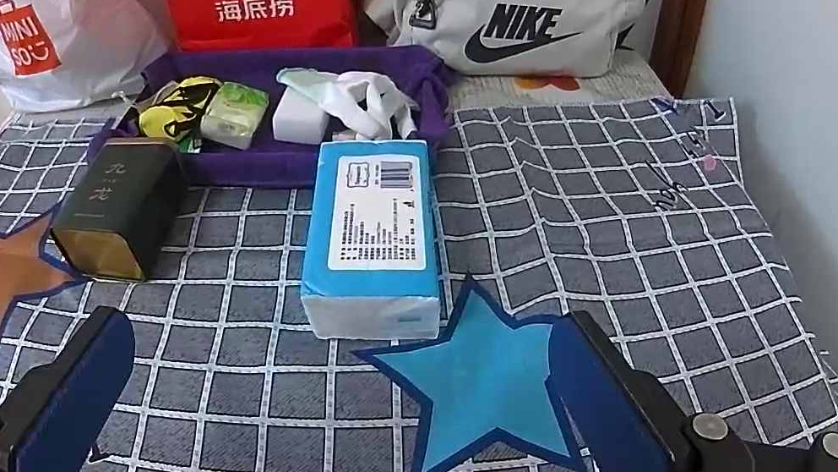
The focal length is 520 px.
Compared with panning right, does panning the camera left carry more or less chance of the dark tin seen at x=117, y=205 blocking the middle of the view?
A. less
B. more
B
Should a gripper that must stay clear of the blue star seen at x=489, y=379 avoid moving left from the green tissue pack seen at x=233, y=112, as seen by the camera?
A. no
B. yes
A
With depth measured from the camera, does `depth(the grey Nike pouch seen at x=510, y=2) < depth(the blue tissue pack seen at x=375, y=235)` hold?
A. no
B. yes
A
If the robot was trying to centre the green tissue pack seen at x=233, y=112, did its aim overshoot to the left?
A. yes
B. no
B
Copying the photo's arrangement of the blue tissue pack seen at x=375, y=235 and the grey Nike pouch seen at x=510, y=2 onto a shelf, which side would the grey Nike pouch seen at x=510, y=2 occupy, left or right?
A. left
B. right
B
